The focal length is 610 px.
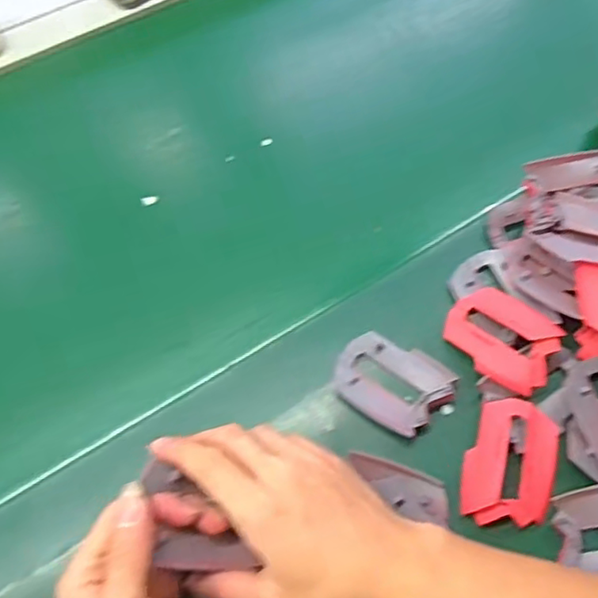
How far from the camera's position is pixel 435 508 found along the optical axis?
39.4cm

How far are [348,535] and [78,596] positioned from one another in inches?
5.45

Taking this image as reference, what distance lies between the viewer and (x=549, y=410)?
41.2cm

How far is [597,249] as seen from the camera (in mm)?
421

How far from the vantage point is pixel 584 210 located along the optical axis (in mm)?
443

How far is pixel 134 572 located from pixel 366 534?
117 mm

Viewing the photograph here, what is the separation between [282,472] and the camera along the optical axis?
0.34 metres

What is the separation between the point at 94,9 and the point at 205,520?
21.62 inches

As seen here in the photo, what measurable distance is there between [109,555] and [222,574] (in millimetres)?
60

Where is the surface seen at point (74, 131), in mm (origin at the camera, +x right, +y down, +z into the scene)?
(-388, -296, 1133)

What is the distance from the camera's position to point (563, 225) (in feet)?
1.48

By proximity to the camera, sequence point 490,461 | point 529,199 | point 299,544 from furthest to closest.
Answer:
1. point 529,199
2. point 490,461
3. point 299,544

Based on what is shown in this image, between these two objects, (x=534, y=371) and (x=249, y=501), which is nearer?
(x=249, y=501)

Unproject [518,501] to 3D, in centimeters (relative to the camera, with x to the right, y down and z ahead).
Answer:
(14.3, 13.1, 38.6)

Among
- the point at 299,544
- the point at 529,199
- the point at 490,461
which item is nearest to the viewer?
the point at 299,544

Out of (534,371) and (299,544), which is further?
(534,371)

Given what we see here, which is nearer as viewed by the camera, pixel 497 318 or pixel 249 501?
pixel 249 501

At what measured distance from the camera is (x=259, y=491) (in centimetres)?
32.9

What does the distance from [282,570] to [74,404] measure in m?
1.02

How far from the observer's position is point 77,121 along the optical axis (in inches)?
44.46

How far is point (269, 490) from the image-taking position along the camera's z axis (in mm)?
330

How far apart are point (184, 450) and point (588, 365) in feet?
0.91

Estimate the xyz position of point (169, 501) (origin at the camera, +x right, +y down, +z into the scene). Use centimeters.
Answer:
(-6.8, 11.0, 34.9)
